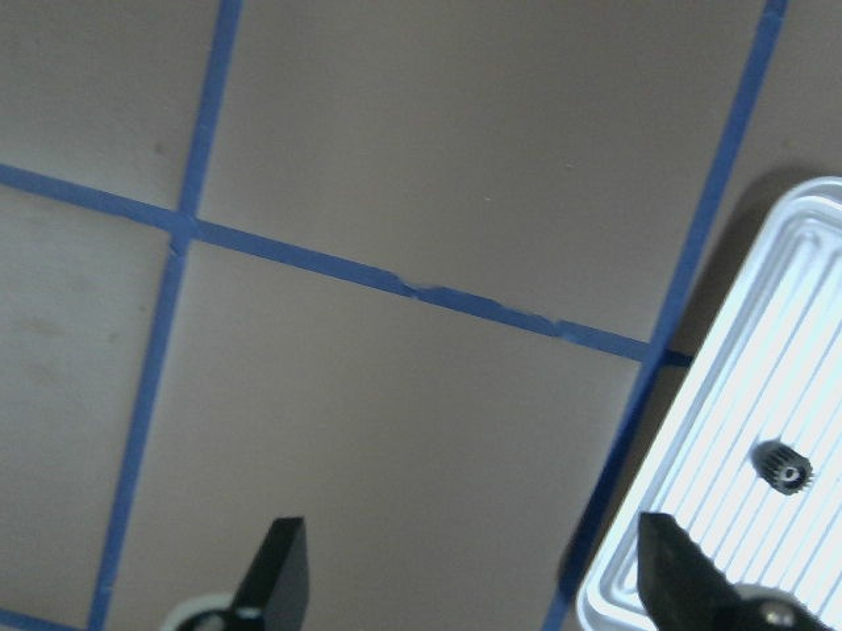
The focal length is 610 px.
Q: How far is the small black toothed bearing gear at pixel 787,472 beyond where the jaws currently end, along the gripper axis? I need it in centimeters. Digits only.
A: 14.5
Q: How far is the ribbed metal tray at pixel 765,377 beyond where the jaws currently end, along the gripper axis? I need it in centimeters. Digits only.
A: 14.5
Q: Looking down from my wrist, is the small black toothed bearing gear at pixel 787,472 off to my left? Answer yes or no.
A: No.
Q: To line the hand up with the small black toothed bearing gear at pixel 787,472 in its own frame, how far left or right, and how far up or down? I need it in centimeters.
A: right: 17.1 and down: 3.8
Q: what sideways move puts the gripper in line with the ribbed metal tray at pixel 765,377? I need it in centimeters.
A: right: 15.7
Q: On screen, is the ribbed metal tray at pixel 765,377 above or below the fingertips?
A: Above.
